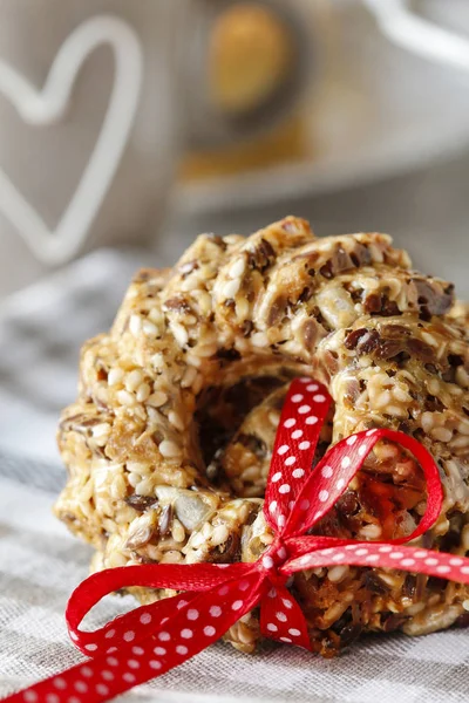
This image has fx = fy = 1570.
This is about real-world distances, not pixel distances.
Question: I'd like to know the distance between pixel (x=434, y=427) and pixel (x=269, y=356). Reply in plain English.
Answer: Somewhere around 3 centimetres.

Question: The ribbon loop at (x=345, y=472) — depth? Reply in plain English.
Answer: About 23 centimetres.

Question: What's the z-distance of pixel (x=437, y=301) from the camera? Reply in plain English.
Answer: It's 26 centimetres away.

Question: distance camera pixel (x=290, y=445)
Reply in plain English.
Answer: The camera is 25 centimetres from pixel (x=290, y=445).

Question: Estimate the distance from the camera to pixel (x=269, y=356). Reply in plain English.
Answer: About 26 centimetres.

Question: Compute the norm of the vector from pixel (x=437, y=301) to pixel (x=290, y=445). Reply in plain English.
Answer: They're about 3 centimetres apart.

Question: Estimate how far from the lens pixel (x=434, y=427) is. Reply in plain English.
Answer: Roughly 24 centimetres from the viewpoint.

